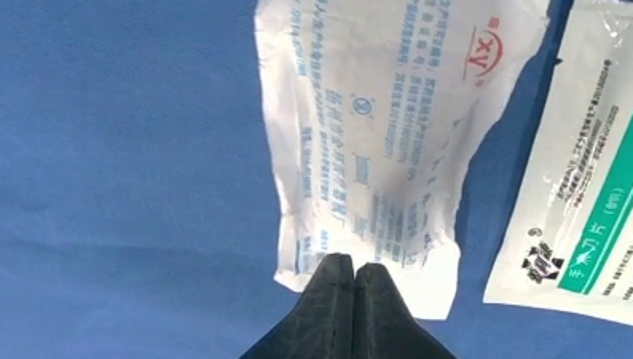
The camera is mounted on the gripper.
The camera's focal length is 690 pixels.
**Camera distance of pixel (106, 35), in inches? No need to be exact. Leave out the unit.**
6

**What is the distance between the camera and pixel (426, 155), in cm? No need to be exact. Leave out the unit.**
13

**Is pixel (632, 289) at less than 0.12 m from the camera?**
no

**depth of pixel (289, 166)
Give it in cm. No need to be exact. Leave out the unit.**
13

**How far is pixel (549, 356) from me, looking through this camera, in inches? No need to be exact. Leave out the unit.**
8

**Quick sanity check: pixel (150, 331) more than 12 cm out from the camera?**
yes

